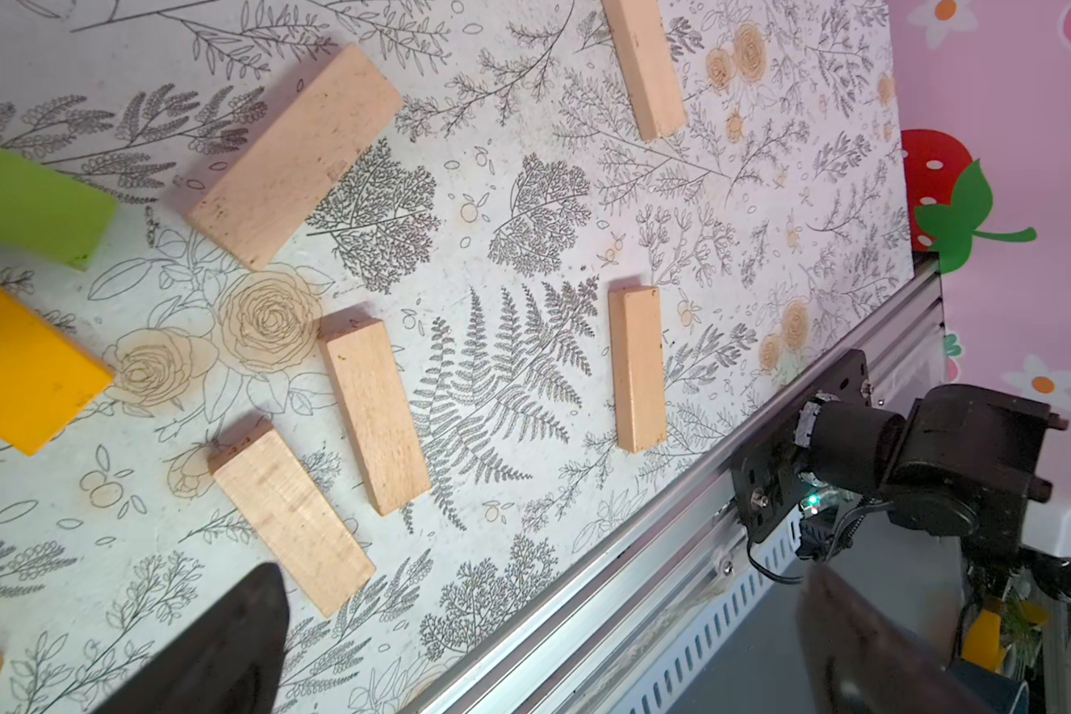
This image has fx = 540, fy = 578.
Taking its longest dimension, the skewed tan block seen at (x=301, y=156) measures about 3.4 inches.
Judging by eye, the skewed tan block seen at (x=301, y=156) is 8.1 inches from the camera.
